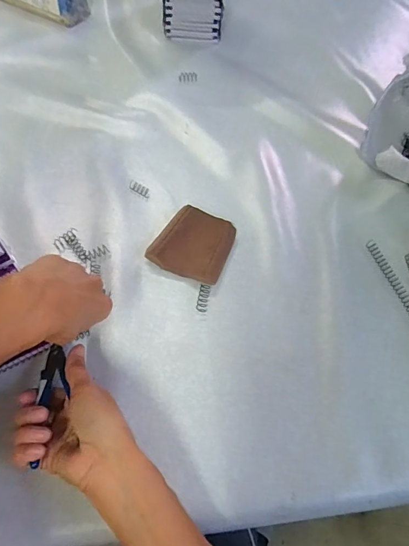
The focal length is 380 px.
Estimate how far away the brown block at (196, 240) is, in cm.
46.0
